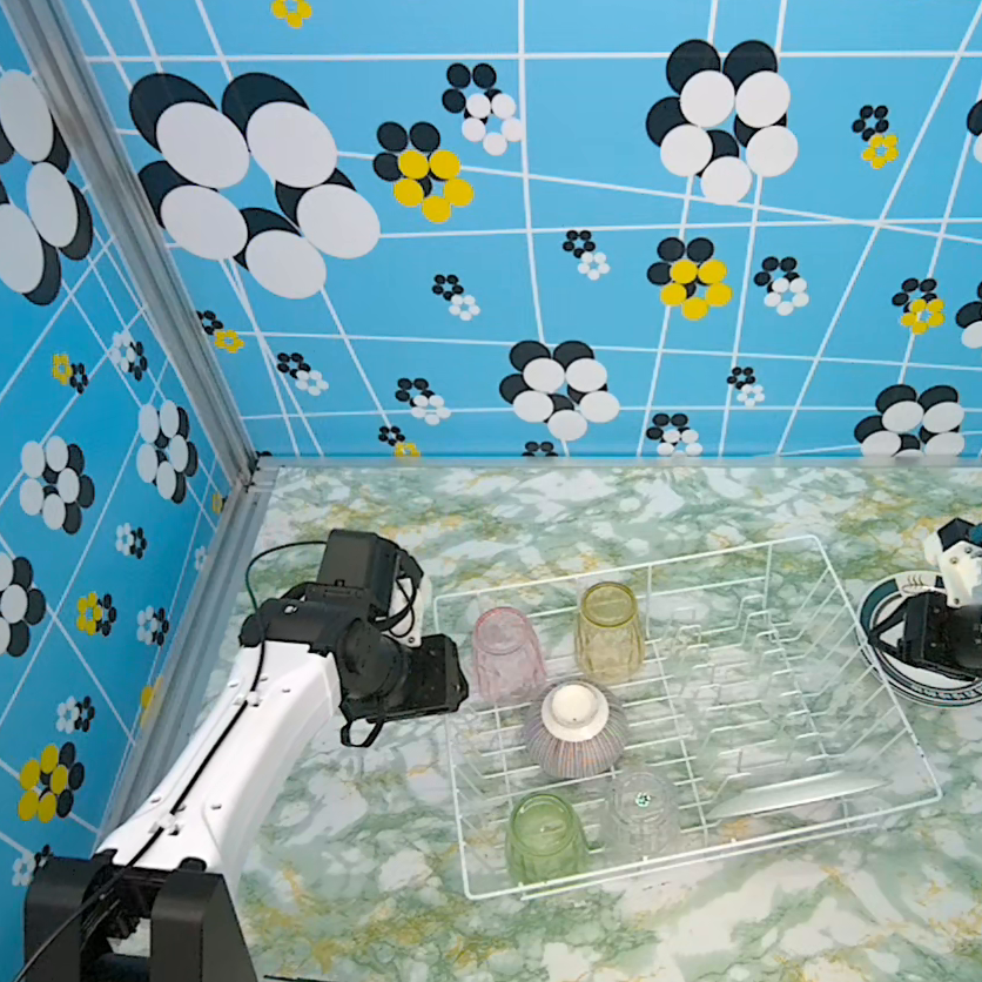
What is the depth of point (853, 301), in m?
1.068
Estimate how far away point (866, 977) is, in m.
0.806
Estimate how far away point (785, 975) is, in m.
0.810
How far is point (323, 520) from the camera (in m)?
1.165
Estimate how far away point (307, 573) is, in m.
1.112
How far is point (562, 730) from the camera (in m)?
0.882
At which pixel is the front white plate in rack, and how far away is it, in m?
(793, 794), 0.762 m
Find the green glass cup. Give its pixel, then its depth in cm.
(544, 834), 78.7 cm
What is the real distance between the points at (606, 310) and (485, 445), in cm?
27.8
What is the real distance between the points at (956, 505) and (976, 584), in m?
0.412
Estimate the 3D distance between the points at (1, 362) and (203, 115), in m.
0.322
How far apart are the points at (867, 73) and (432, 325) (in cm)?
56.7
